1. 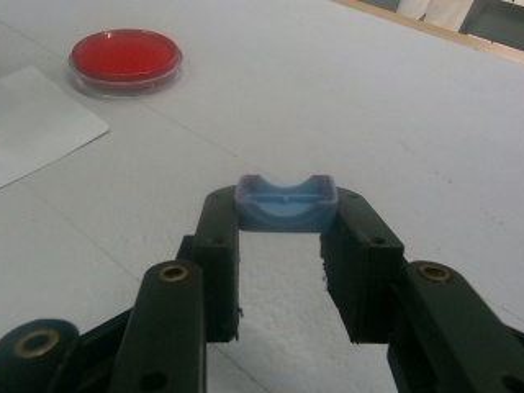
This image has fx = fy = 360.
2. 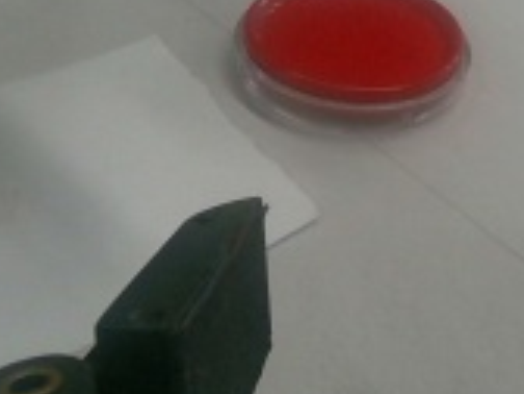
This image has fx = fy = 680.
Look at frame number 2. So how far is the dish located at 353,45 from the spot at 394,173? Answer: 5.2 centimeters.
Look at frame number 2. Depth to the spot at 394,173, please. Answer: 20.0 centimeters.
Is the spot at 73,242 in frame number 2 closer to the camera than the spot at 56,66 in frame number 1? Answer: Yep.
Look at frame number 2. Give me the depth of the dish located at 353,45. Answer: 22.7 centimeters.
